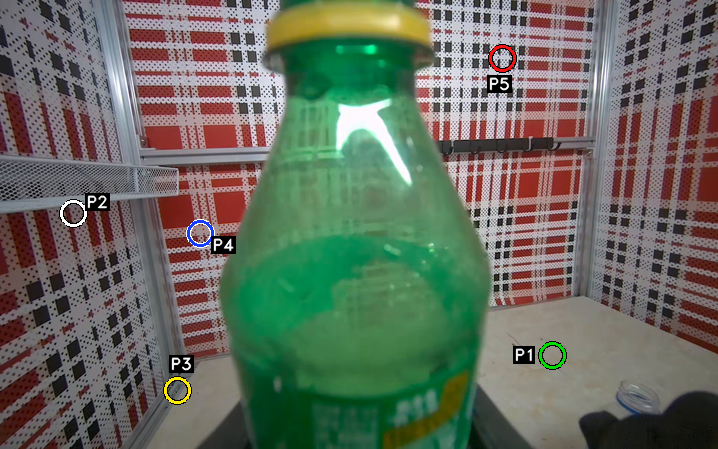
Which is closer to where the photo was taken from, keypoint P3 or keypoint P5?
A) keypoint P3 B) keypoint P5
A

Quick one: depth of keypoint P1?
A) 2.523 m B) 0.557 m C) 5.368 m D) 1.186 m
B

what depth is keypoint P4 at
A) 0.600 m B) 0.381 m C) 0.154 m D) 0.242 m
A

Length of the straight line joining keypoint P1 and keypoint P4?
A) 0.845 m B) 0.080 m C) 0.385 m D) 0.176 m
A

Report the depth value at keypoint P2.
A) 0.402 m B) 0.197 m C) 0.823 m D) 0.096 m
A

